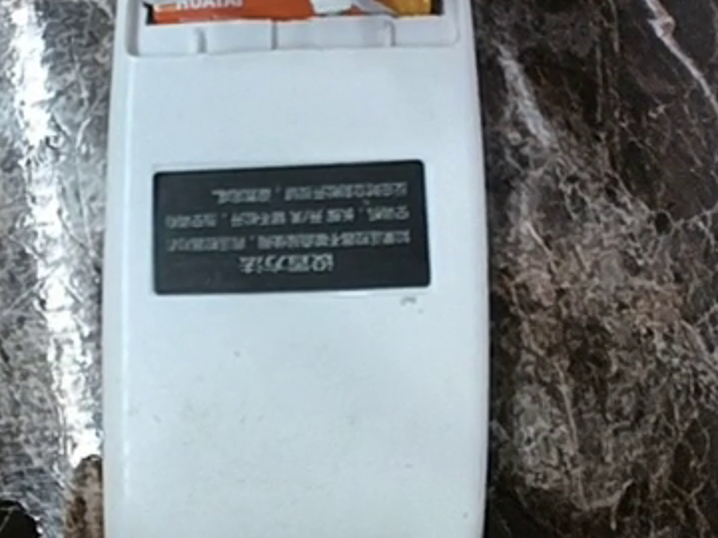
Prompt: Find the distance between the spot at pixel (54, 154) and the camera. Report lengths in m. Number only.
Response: 0.107

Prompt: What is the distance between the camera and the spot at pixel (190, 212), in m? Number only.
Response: 0.089

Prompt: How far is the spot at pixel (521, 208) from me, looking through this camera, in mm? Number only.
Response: 109

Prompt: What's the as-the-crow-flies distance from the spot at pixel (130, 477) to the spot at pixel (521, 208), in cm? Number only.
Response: 7.2

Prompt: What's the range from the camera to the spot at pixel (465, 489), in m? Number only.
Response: 0.089

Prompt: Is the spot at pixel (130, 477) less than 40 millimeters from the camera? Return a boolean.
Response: false

